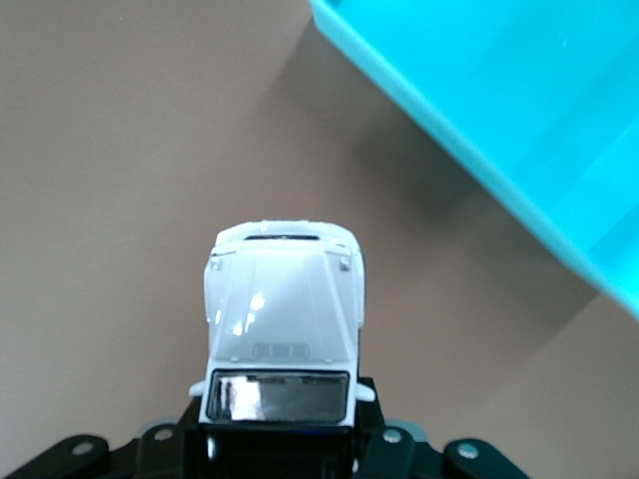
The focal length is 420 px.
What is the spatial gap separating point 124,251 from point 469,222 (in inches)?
11.14

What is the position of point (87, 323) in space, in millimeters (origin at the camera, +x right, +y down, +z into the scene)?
(-196, 71, 350)

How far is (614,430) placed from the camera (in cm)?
43.0

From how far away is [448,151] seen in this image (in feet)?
1.083

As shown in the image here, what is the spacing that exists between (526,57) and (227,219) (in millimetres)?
261

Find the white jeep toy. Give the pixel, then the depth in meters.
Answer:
(282, 321), 0.122 meters

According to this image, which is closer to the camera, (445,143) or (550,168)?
(445,143)

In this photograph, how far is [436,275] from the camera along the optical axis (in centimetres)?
36.2

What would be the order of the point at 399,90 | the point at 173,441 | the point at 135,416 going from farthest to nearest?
the point at 135,416 → the point at 399,90 → the point at 173,441

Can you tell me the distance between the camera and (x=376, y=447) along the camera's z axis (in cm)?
10.9

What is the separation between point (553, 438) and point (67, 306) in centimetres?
48.2

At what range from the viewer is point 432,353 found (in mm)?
385

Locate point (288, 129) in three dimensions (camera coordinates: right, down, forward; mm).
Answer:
(-24, -83, 317)

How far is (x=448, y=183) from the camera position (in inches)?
13.35

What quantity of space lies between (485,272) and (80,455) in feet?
1.092

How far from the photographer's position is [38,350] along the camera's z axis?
0.354 meters

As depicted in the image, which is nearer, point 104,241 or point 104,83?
point 104,83

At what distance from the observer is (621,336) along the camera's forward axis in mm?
395
